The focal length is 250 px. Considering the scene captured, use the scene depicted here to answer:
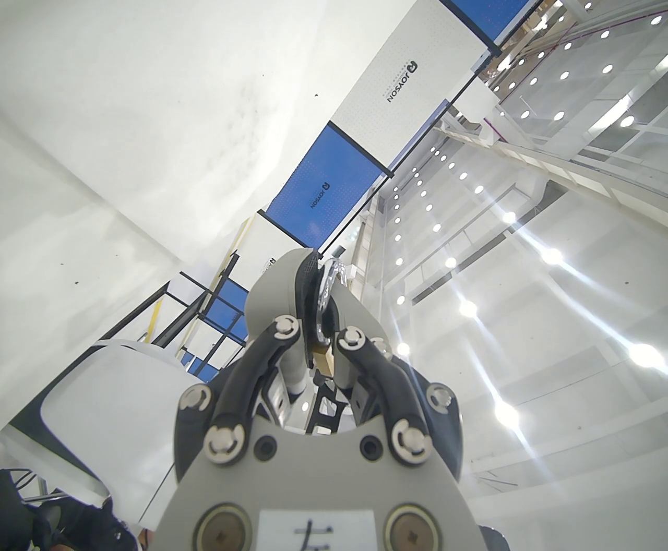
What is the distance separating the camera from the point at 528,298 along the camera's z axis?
303.06 inches

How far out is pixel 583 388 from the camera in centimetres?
579.1

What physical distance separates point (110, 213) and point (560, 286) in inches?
393.56

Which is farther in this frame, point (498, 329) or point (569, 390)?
point (498, 329)

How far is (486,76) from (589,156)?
576.3 centimetres

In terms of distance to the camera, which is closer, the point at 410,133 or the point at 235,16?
the point at 235,16

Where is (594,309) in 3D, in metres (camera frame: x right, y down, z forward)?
(7.191, 0.876, 6.168)

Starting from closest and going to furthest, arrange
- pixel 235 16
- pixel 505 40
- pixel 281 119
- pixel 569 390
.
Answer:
pixel 235 16 → pixel 281 119 → pixel 505 40 → pixel 569 390

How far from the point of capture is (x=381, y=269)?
476.95 inches

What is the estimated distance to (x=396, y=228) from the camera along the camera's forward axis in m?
12.434

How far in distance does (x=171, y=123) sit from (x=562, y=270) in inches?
397.75

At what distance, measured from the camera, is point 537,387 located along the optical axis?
6.725 metres

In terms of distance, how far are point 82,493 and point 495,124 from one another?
12.995 m

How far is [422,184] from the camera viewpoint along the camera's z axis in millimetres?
12107

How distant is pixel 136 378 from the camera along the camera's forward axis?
15.10 inches

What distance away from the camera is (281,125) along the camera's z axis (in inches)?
10.92

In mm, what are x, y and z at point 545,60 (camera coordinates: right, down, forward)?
(8933, -8826, 8991)

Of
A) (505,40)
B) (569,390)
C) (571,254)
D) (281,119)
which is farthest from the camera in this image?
(571,254)

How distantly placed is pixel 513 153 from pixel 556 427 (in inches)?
359.45

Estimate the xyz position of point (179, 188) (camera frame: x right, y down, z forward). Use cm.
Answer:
(-11.1, -6.8, 18.5)

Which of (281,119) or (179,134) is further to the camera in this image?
(281,119)

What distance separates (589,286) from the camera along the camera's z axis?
252.89 inches

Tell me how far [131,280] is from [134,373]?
25.4cm
